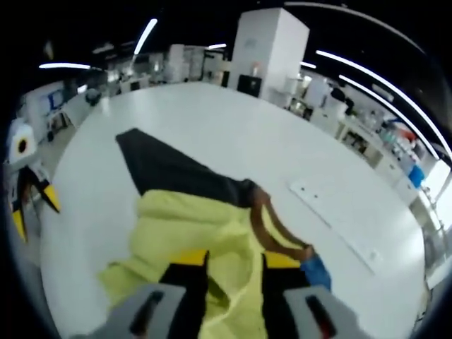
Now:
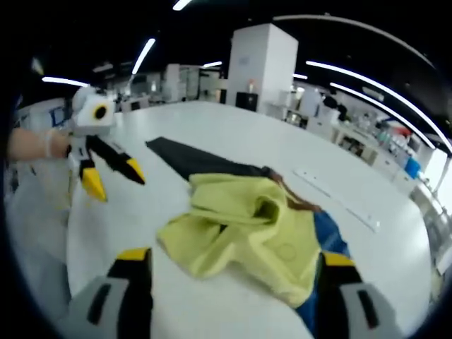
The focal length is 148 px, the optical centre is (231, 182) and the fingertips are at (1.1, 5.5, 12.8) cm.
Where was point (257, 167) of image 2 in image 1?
[235, 179]
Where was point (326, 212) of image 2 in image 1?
[320, 257]
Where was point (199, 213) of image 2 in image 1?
[135, 267]
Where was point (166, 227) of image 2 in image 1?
[109, 268]
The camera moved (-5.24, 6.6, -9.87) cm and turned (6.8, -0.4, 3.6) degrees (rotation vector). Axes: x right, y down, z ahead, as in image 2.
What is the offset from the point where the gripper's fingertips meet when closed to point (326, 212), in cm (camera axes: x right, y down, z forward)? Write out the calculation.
In image 1: (320, 257)
Lens distortion: too large to triangulate
Depth by eye ~ 25.8 cm
Right of the camera ~ 19.6 cm
Down from the camera ~ 6.2 cm
Offset = (right, down, depth) - fingertips = (19.6, 6.2, 25.8) - (1.1, 5.5, 12.8) = (18.5, 0.7, 13.0) cm
Between the fingers? no
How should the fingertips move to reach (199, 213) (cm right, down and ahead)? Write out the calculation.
In image 1: (135, 267)
Lens distortion: too large to triangulate
Depth by eye ~ 20.3 cm
Right of the camera ~ -4.6 cm
Down from the camera ~ 4.5 cm
Offset = (right, down, depth) - fingertips = (-4.6, 4.5, 20.3) - (1.1, 5.5, 12.8) = (-5.7, -1.0, 7.5) cm
Between the fingers? no
